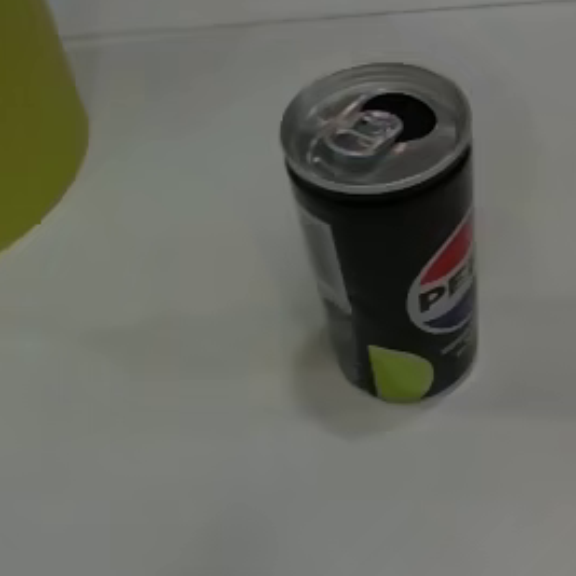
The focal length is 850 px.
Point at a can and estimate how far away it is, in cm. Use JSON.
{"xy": [382, 182], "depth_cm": 21.7}
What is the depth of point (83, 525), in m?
0.282
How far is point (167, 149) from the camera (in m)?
0.386
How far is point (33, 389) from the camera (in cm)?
31.7
